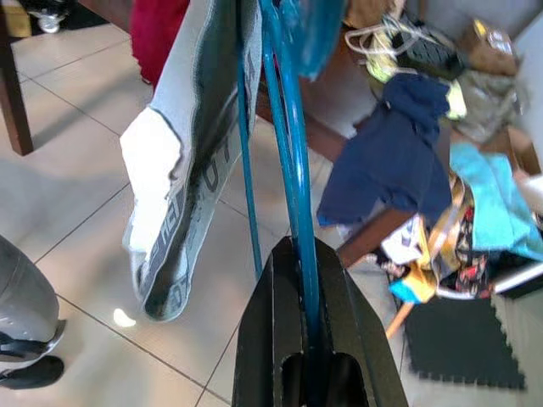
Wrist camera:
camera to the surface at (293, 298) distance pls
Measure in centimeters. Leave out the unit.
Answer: 7.4
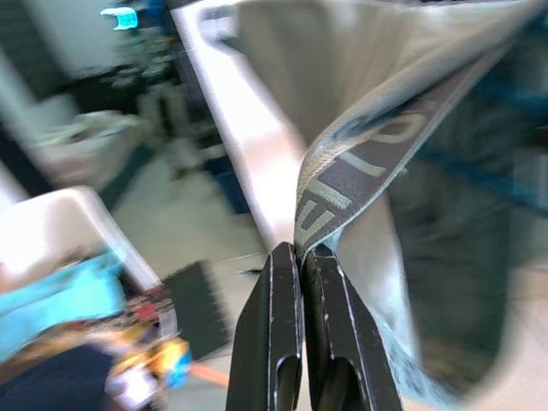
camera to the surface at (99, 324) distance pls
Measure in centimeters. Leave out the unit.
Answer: 64.6
